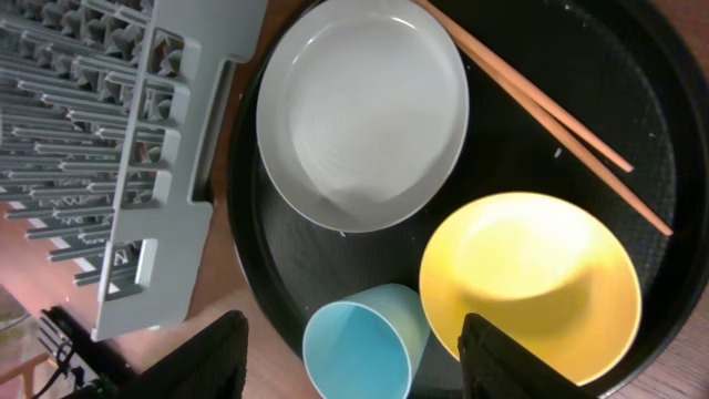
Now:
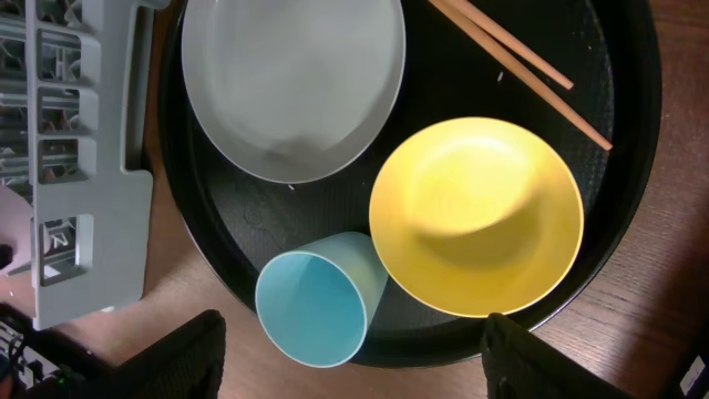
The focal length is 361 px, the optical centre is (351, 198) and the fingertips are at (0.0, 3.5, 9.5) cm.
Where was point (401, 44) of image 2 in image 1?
[463, 114]
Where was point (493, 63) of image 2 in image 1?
[550, 139]
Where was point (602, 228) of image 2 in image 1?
[660, 313]
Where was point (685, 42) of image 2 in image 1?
out of view
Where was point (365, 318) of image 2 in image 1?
[410, 374]
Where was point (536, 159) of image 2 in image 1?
[591, 237]
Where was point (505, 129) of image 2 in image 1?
[561, 206]
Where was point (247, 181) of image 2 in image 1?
[301, 223]
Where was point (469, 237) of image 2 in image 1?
[516, 304]
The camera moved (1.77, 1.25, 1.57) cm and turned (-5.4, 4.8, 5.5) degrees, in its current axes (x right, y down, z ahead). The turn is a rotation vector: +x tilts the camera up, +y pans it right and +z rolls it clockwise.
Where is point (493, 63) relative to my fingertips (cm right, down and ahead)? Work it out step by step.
Same point in image 1: (550, 139)
Lens distortion: small
Without the rotation = (550, 139) rotated by (5.4, -4.8, -5.5) degrees = (508, 89)
Disparity in y = 89 - 63 = 26 px
Pixels from centre = 89 - 198 = -109 px
Depth = (focal length * move down - pixels from centre * move ahead) / disparity = (361 * 1.25 - (-109) * 1.57) / 26 = (451.25 - (-171.13)) / 26 = 622.38 / 26 = 23.9 cm
Right of the camera = (x - centre x) * depth / focal length = (493 - 351) * 23.9 / 361 = 9.4 cm
Down from the camera = (y - centre y) * depth / focal length = (63 - 198) * 23.9 / 361 = -8.9 cm
Offset = (right, down, depth) - fingertips = (9.4, -8.9, 23.9) - (0.0, 3.5, 9.5) = (9.4, -12.4, 14.4) cm
Is that point where the fingertips would close? no
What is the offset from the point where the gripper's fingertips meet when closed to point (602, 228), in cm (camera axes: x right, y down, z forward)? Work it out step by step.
Same point in image 1: (660, 313)
Lens distortion: small
Without the rotation = (660, 313) rotated by (5.4, -4.8, -5.5) degrees = (613, 245)
Disparity in y = 245 - 228 = 17 px
Pixels from centre = 245 - 198 = 47 px
Depth = (focal length * move down - pixels from centre * move ahead) / disparity = (361 * 1.25 - 47 * 1.57) / 17 = (451.25 - 73.79) / 17 = 377.46 / 17 = 22.2 cm
Right of the camera: about 15.6 cm
Down from the camera: about 1.9 cm
Offset = (right, down, depth) - fingertips = (15.6, 1.9, 22.2) - (0.0, 3.5, 9.5) = (15.6, -1.6, 12.7) cm
Is that point where the fingertips would close? no
